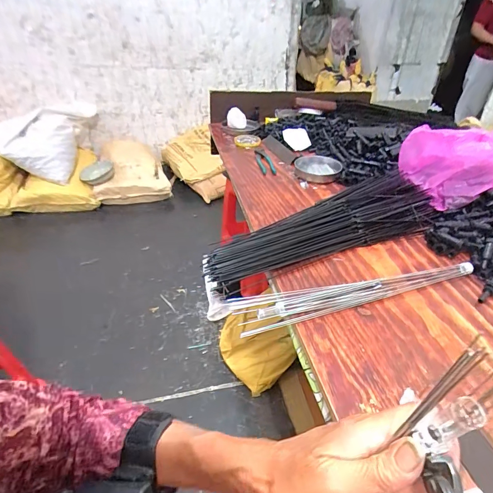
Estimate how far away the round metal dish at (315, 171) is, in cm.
97.8
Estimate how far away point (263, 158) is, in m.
1.019
